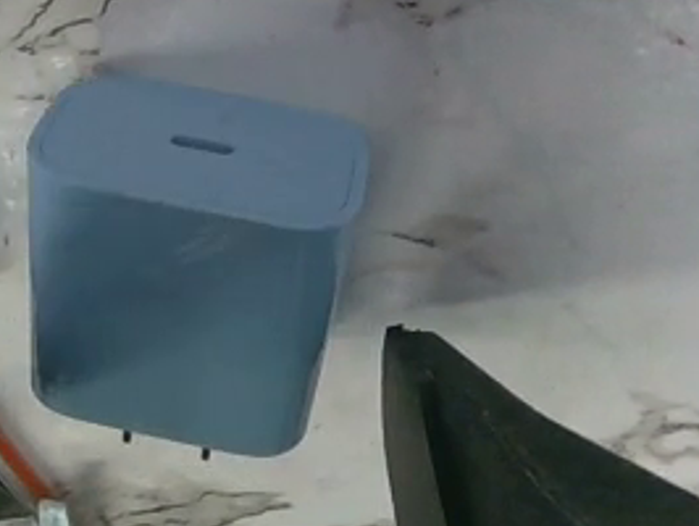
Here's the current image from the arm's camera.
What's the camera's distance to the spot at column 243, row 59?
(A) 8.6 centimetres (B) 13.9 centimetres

B

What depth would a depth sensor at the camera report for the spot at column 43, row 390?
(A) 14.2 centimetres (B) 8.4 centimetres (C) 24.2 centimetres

A

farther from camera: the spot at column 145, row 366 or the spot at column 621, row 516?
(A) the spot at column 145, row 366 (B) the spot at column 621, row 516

A

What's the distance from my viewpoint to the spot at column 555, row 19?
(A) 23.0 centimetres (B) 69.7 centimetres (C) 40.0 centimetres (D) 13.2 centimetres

D

